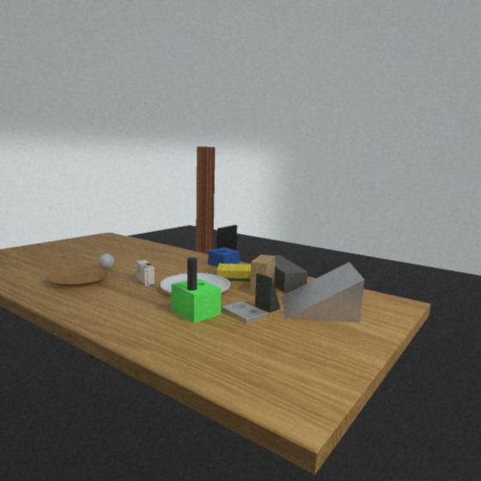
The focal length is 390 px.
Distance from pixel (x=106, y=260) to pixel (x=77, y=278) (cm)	9.6
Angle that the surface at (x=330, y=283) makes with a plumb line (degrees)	59
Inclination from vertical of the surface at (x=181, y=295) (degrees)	1
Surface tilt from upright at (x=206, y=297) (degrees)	0
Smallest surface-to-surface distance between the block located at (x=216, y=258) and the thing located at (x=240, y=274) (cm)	4.2
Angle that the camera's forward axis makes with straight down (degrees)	78
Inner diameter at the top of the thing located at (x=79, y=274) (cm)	13.6
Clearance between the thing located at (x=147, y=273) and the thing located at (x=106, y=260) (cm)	10.6
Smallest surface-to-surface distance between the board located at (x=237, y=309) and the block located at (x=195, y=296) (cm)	1.0
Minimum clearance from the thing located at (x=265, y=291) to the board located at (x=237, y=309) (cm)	1.9
